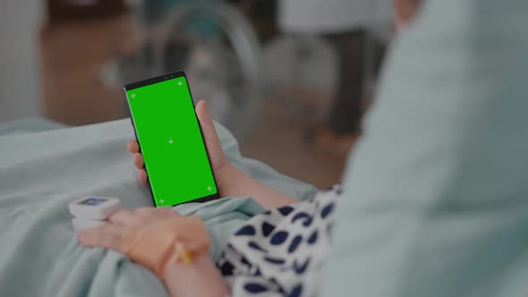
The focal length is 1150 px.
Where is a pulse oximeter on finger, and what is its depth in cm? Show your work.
Position in the image: (94, 207)
Opposite edges: (69, 209), (120, 205)
Size in the image = sqrt((120 - 69)^2 + (209 - 205)^2) = 51 px
Actual size ≈ 5.6 cm
Distance = focal length * actual size / size in the image = 1150 * 5.6 / 51 = 126.3 cm
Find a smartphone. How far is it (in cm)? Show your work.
Position in the image: (171, 140)
Opposite edges: (151, 79), (189, 200)
Size in the image = sqrt((189 - 151)^2 + (200 - 79)^2) = 127 px
Actual size ≈ 15.5 cm
Distance = focal length * actual size / size in the image = 1150 * 15.5 / 127 = 140.4 cm
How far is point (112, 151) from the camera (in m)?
1.48
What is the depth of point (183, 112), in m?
1.41
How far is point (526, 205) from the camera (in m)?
1.00
